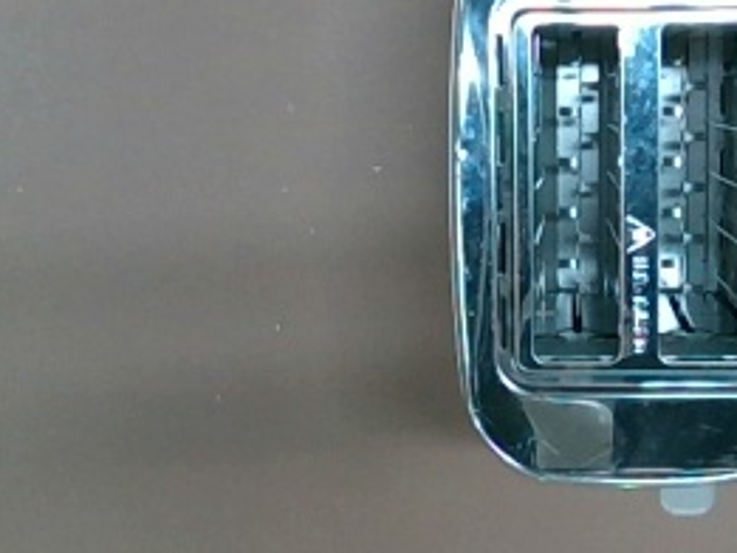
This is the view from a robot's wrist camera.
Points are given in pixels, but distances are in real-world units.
> The spot at (690,280) and the spot at (100,198): distance?
approximately 357 mm
> Find the depth of the spot at (9,545).
approximately 715 mm
> How far into the scene is the spot at (535,221), counting from the camera?
approximately 445 mm
> How far from the camera would you say the spot at (712,238) is?
approximately 471 mm
> How far is the spot at (690,280) from me, looking through this camera?
approximately 478 mm
> Checking: how far is the spot at (348,328) from the spot at (9,545)?
approximately 251 mm
> Does the spot at (100,198) fall at a range of less than 1000 mm from the camera?
yes
